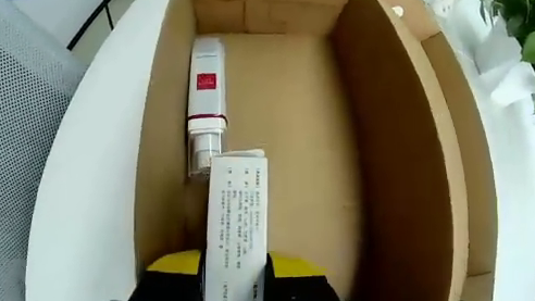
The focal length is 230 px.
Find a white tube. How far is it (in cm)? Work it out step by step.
Pixel: (207, 122)
Endpoints: (188, 106), (224, 106)
Size in the image = 224 - 188 = 36 px
Actual size ~ 2.6 cm
Distance from the camera = focal length * actual size / size in the image = 230 * 2.6 / 36 = 16.6 cm
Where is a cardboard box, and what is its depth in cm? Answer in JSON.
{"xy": [345, 88], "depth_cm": 19.8}
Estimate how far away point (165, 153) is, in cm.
12.5
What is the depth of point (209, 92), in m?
0.165
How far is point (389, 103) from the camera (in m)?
0.138
